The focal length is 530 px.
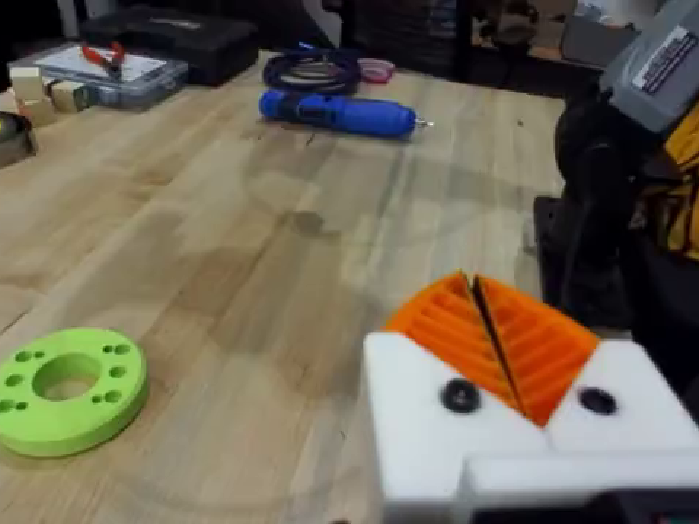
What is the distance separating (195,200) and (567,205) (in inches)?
13.74

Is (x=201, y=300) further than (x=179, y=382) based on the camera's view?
Yes

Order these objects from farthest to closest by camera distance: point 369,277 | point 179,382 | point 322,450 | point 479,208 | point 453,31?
point 453,31
point 479,208
point 369,277
point 179,382
point 322,450

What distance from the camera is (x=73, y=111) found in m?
0.670

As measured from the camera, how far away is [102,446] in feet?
0.998

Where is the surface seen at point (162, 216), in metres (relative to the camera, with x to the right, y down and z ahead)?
(-0.178, -0.043, 0.503)

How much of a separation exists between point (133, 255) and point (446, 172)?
367 millimetres

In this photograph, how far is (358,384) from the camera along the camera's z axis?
1.179 feet

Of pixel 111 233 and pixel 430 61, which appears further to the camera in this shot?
pixel 430 61

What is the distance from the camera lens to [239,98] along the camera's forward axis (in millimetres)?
767

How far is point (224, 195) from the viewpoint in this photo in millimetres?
544

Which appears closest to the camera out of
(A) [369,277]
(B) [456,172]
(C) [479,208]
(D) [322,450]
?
(D) [322,450]

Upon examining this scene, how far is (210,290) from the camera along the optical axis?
424 millimetres

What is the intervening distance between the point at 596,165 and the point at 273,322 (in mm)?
273

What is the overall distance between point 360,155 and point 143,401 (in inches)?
16.35

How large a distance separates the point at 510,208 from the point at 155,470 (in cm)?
43.6

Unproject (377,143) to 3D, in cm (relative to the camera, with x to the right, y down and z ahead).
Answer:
(3.6, -15.2, 68.3)

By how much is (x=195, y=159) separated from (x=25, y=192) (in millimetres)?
173

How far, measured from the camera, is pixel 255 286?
0.432 meters

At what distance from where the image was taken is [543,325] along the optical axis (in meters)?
0.168

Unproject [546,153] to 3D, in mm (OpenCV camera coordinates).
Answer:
(262, -144, 706)

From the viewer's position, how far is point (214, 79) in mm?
781

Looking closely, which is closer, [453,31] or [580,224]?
[580,224]
